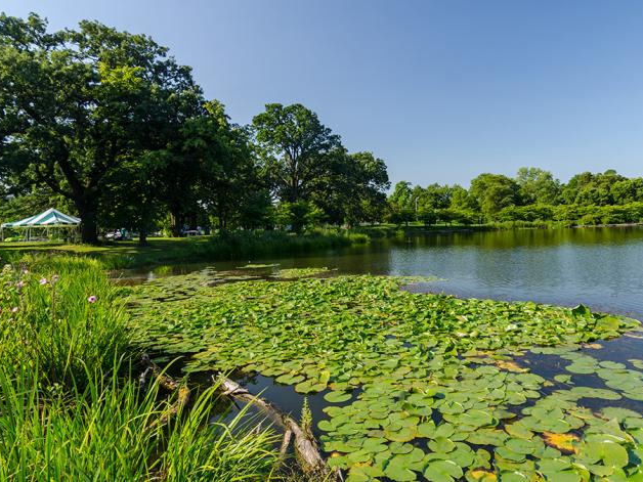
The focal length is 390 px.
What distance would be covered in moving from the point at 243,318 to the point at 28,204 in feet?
131

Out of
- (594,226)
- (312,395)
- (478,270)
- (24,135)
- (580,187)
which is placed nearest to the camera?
(312,395)

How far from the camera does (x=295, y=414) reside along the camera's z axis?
13.1ft

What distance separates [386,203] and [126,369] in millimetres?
50289

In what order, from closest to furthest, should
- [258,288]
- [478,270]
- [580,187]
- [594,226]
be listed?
[258,288], [478,270], [594,226], [580,187]

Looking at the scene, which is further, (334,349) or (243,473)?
(334,349)

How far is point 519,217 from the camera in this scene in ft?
208

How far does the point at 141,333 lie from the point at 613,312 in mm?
9119

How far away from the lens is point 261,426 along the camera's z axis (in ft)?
12.1

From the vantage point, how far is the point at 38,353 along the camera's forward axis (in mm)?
3512

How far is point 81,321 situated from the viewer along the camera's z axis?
4299 mm

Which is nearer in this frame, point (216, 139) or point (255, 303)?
point (255, 303)

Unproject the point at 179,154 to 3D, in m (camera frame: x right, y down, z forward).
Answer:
(-7.55, -4.67, 21.78)

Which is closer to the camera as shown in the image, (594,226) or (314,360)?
(314,360)

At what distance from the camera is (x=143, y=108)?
20.7 meters

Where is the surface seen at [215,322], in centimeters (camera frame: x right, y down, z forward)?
(-196, 153, 752)

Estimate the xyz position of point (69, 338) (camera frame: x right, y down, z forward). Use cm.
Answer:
(-242, 94, 400)

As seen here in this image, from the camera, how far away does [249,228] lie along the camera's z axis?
101 feet

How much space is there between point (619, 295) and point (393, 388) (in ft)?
27.7

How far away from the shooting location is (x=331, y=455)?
315 centimetres

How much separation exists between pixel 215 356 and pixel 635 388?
5122 millimetres

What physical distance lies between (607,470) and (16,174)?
23620mm

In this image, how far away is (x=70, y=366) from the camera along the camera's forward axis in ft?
11.9
